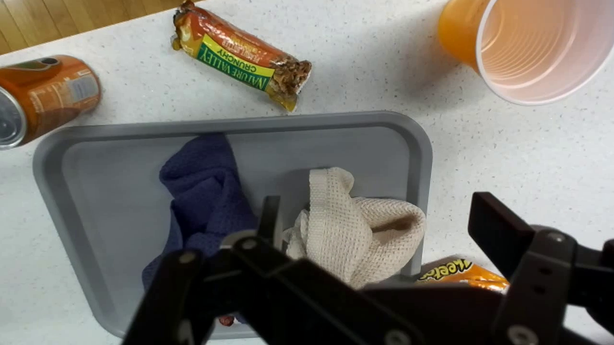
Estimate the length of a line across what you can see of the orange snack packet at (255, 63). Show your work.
Physical size ≈ 12.4 cm
Edge pixels: (173, 21), (301, 87)
Apparent size = √((301 − 173)² + (87 − 21)²) = 144 px
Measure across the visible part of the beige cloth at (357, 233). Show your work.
Physical size ≈ 12.0 cm
Edge pixels: (310, 210), (409, 259)
Apparent size = √((409 − 310)² + (259 − 210)²) = 110 px
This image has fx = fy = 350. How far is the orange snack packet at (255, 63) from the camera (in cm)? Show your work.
Distance from the camera = focal length × physical size ÷ apparent size = 350 × 12.4 ÷ 144 = 30.1 cm
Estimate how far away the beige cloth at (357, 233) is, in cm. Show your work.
Distance from the camera = focal length × physical size ÷ apparent size = 350 × 12.0 ÷ 110 = 38.2 cm
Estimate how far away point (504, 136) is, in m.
0.372
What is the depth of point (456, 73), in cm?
34.4
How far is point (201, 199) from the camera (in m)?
0.360
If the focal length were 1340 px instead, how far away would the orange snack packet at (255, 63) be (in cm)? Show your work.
Distance from the camera = focal length × physical size ÷ apparent size = 1340 × 12.4 ÷ 144 = 115.4 cm
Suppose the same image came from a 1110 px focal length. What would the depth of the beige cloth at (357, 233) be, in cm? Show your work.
Distance from the camera = focal length × physical size ÷ apparent size = 1110 × 12.0 ÷ 110 = 121.1 cm
